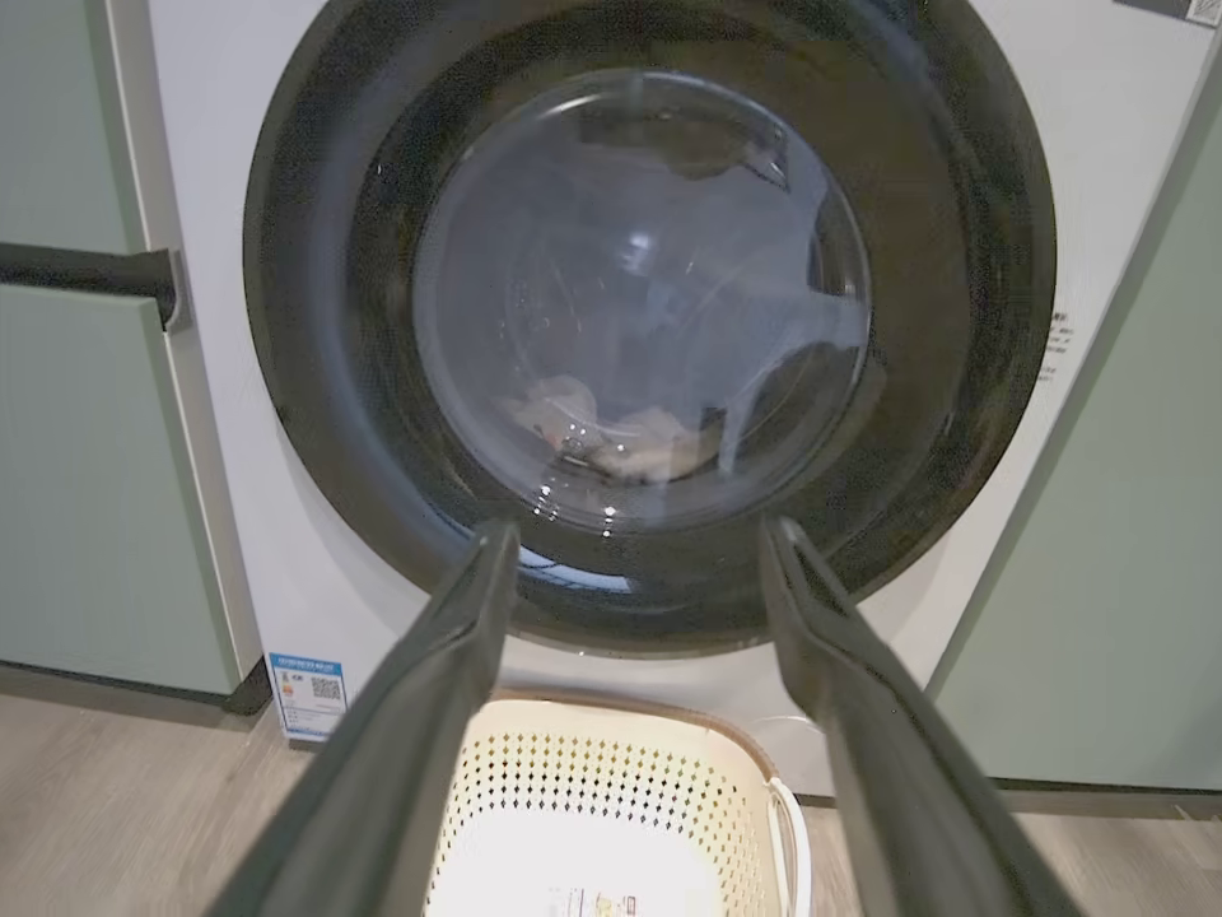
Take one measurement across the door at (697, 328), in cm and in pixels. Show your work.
Actual span ≈ 45.3 cm
Edges: (252, 328), (1048, 328)
Apparent span = 1048 - 252 = 796 px
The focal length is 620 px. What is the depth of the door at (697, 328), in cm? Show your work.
Distance = focal length · actual span / apparent span = 620 · 45.3 / 796 = 35.3 cm
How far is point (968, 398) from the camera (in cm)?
37.1
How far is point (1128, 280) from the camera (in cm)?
36.6
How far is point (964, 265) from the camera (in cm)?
34.1
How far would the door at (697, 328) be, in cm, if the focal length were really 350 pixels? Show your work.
Distance = focal length · actual span / apparent span = 350 · 45.3 / 796 = 19.9 cm
